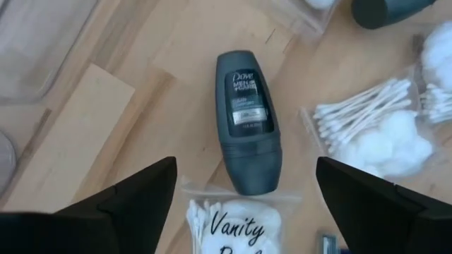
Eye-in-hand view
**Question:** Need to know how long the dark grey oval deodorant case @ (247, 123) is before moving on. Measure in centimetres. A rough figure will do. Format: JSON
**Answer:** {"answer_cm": 11}

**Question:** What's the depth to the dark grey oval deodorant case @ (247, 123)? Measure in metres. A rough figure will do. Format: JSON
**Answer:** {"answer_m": 0.16}

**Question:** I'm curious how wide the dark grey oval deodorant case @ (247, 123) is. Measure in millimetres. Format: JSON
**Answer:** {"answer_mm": 43}

